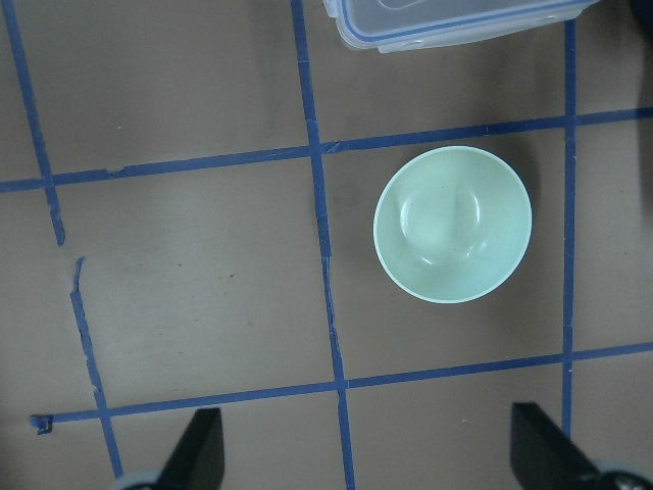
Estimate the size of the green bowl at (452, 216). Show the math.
Real size ≈ 13.5 cm
Opposite edges: (373, 224), (531, 224)
Size in the image = 531 - 373 = 158 px
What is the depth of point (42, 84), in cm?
41.4
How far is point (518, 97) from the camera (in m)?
0.431
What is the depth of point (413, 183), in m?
0.439
